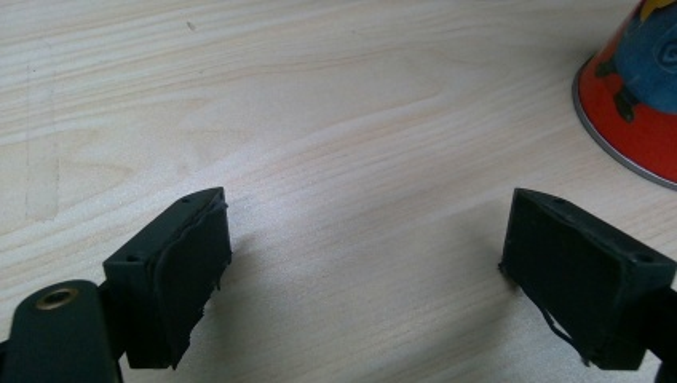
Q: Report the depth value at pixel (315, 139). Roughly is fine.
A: 12 cm
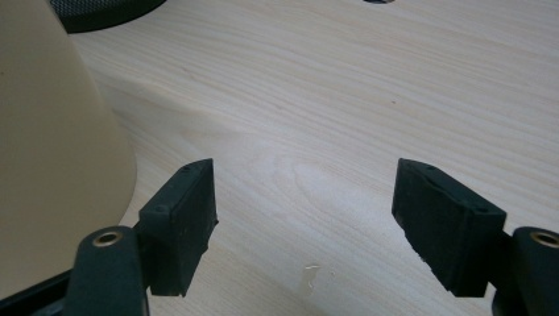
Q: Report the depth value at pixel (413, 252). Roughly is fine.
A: 16 cm
